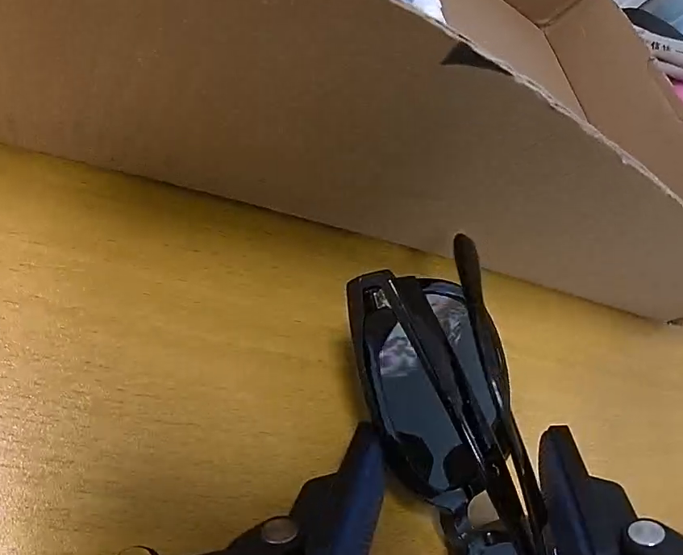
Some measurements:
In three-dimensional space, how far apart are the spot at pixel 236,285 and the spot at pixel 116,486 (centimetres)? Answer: I get 6.2 centimeters.
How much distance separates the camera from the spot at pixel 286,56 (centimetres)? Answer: Around 8.7 centimeters.
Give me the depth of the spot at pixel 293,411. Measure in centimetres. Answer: The camera is 12.4 centimeters from the spot at pixel 293,411.
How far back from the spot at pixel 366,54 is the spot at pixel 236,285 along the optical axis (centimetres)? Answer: Around 4.8 centimeters, I think.
